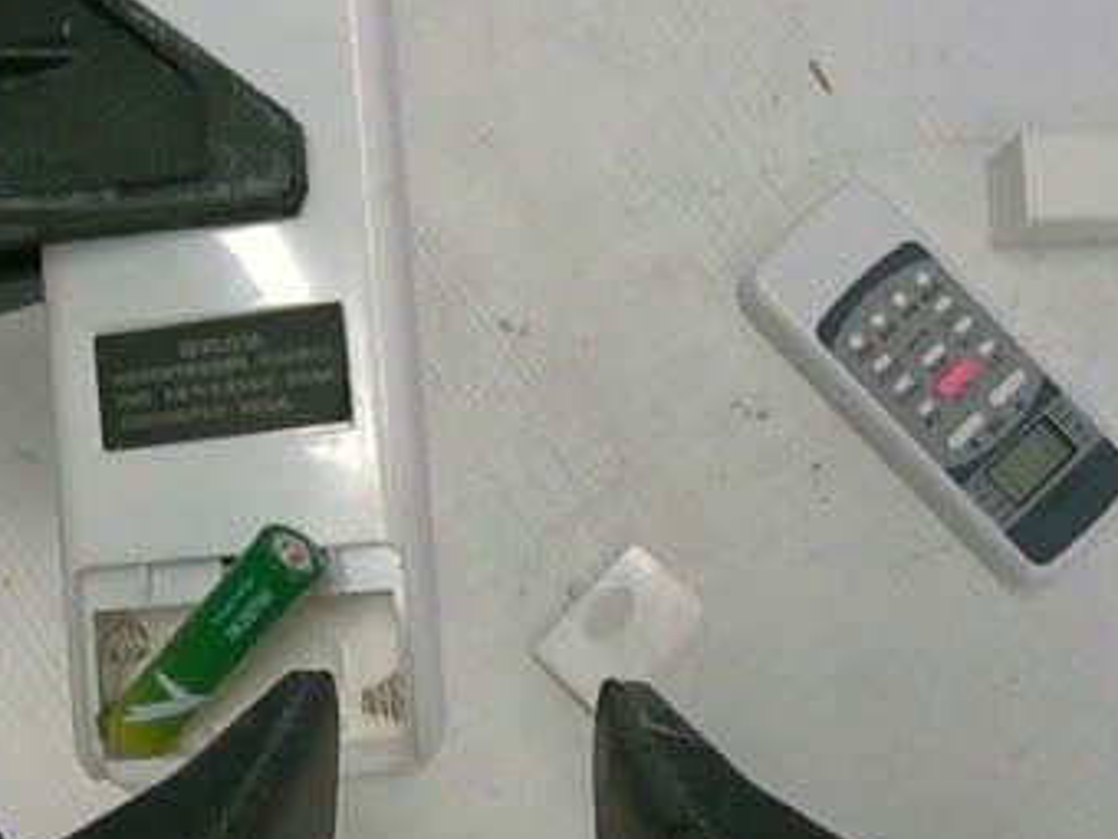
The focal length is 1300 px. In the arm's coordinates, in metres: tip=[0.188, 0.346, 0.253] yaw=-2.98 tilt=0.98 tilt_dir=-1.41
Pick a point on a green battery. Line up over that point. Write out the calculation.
Green battery: pixel (277, 567)
Spot straight below the gripper: (462, 697)
Gap right in the image ≈ -0.025 m
Gap up in the image ≈ 0.017 m
Image right, in the arm's axes = (cos(yaw), sin(yaw)) = (cos(-2.98), sin(-2.98)) = (-0.987, -0.161)
Image up, in the arm's axes = (-sin(yaw), cos(yaw)) = (0.161, -0.987)
Move = gap right * image right + gap up * image up = -0.025 * (-0.987, -0.161) + 0.017 * (0.161, -0.987) = (0.027, -0.013) m
New position = tip + move = (0.188, 0.346) + (0.027, -0.013) = (0.215, 0.333) m
Length of the move = sqrt(0.027^2 + (-0.013)^2) = 0.030 m
Lined up already (within 0.02 m)? 0.030 >= 0.02, so no
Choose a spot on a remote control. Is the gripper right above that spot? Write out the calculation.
Remote control: pixel (876, 320)
Spot straight below the gripper: (462, 697)
Gap right in the image ≈ 0.124 m
Gap up in the image ≈ 0.113 m
Image right, in the arm's axes = (cos(yaw), sin(yaw)) = (cos(-2.98), sin(-2.98)) = (-0.987, -0.161)
Image up, in the arm's axes = (-sin(yaw), cos(yaw)) = (0.161, -0.987)
Move = gap right * image right + gap up * image up = 0.124 * (-0.987, -0.161) + 0.113 * (0.161, -0.987) = (-0.104, -0.131) m
New position = tip + move = (0.188, 0.346) + (-0.104, -0.131) = (0.084, 0.215) m
Length of the move = sqrt((-0.104)^2 + (-0.131)^2) = 0.167 m
Lined up (within 0.02 m)? 0.167 >= 0.02, so no
